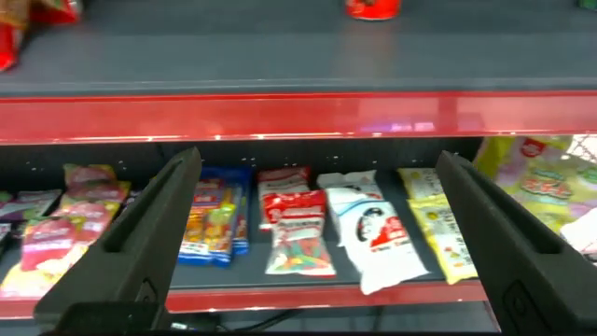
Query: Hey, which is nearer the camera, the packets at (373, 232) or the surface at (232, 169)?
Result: the packets at (373, 232)
